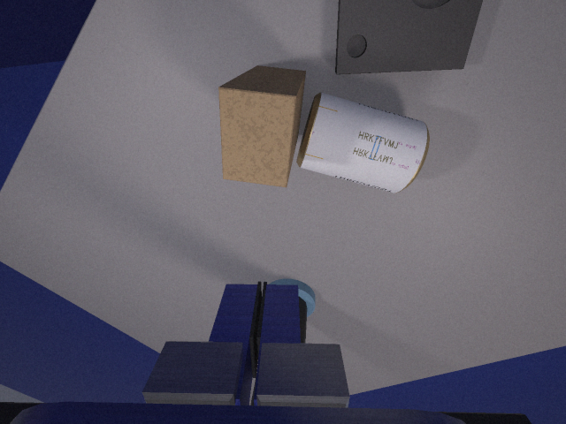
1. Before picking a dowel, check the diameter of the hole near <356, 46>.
1.8 cm.
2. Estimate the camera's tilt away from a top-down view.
35°.
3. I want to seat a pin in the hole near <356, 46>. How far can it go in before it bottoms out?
1.0 cm.
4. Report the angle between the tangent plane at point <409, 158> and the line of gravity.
72°.
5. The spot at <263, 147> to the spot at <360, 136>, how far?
9.5 cm.
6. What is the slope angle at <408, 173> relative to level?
3°.
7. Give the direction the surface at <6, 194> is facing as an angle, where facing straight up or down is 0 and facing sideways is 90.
0°.
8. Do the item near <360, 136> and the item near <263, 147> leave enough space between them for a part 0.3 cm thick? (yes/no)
Yes.
